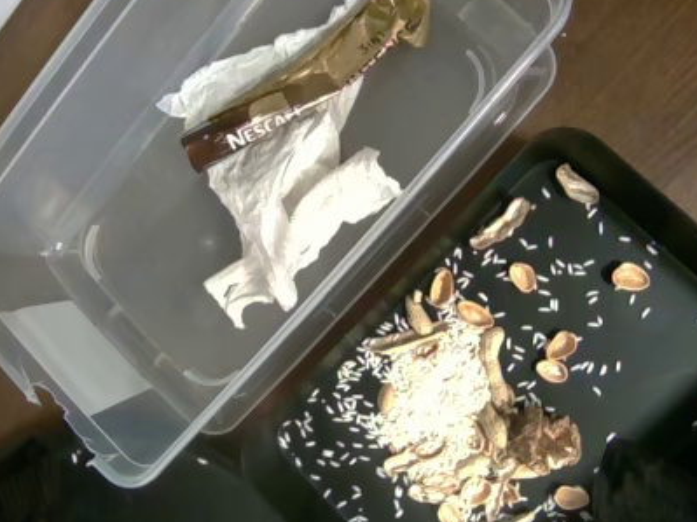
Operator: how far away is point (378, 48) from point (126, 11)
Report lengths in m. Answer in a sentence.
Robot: Point (126, 11) and point (378, 48) are 0.139 m apart.
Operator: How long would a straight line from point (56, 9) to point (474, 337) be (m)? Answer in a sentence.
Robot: Point (474, 337) lies at a distance from point (56, 9) of about 0.374 m.
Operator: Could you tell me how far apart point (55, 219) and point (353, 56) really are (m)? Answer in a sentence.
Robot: distance from point (55, 219) to point (353, 56) is roughly 0.225 m
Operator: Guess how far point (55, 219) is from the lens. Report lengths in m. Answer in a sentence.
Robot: The image puts point (55, 219) at a depth of 0.373 m.
